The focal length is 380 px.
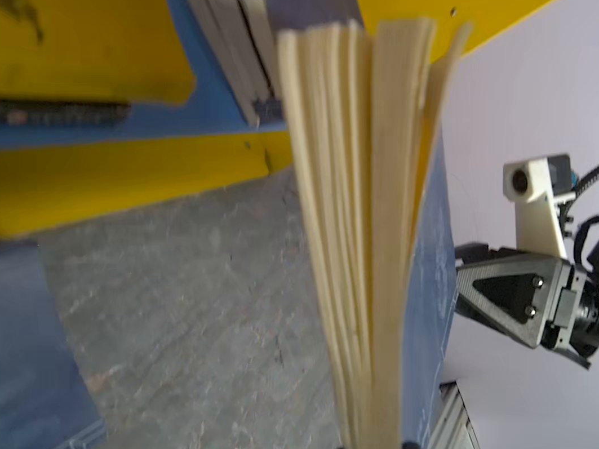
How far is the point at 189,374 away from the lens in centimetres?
33.8

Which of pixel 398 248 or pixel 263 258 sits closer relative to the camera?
pixel 398 248

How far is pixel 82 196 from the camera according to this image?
325mm

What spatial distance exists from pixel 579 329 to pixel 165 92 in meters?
0.311

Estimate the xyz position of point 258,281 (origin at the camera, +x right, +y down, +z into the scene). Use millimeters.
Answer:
(-42, 61, 434)

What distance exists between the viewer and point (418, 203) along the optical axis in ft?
0.244

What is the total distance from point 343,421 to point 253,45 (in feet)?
0.757

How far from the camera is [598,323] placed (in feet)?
0.850

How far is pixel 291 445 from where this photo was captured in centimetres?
38.5

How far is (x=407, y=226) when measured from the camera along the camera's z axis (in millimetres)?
72

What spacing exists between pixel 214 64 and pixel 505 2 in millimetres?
247

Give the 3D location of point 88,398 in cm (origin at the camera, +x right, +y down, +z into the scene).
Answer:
(-13.5, 10.9, 27.2)

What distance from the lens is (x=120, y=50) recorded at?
0.147 meters

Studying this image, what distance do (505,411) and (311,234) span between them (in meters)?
0.803

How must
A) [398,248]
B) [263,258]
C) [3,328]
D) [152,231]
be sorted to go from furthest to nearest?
1. [263,258]
2. [152,231]
3. [3,328]
4. [398,248]

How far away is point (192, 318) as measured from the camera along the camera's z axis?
0.361 m

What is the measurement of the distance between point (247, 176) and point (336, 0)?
0.204 meters

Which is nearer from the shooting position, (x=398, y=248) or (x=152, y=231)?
(x=398, y=248)

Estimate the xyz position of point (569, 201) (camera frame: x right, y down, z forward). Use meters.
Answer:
(0.212, -0.017, 0.266)

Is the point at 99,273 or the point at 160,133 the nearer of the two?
the point at 160,133

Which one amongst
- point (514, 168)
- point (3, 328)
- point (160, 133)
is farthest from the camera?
point (514, 168)

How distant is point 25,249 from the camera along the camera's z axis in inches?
10.31
